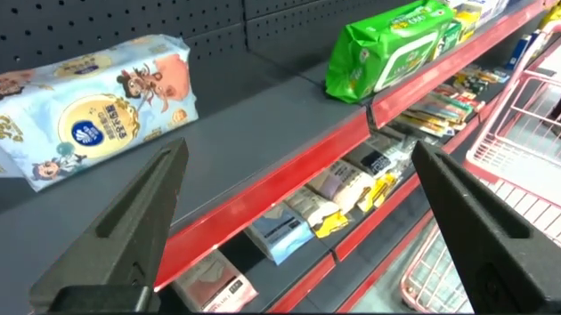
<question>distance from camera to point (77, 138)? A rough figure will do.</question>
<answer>about 13in</answer>
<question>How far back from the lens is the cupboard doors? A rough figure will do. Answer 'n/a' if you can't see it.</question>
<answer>n/a</answer>
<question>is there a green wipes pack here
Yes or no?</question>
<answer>yes</answer>
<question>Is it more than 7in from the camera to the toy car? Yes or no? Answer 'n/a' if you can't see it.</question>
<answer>n/a</answer>
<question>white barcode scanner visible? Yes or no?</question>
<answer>no</answer>
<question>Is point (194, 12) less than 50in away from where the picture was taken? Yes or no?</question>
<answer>yes</answer>
